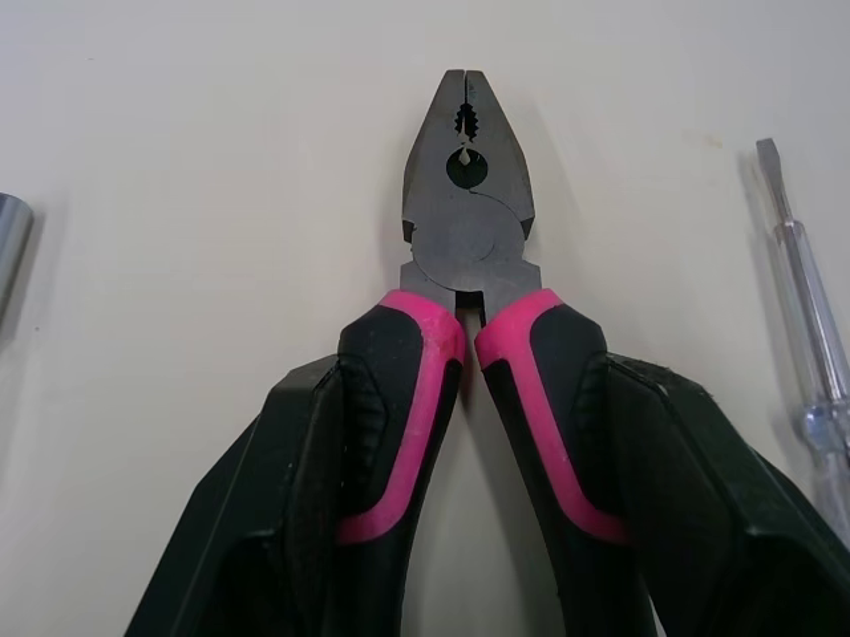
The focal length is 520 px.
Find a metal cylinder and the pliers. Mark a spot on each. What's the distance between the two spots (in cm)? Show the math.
Metal cylinder: pixel (11, 244), depth: about 11.3 cm
Pliers: pixel (468, 199), depth: about 10.1 cm
Difference across the image: about 10.0 cm
Depth difference = 11.3 - 10.1 = 1.2 cm
Straight-line distance = sqrt(difference across the image^2 + depth difference^2) = sqrt(10.0^2 + 1.2^2) = 10.1 cm
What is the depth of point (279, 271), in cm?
11.9
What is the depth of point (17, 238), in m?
0.115
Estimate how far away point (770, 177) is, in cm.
12.1
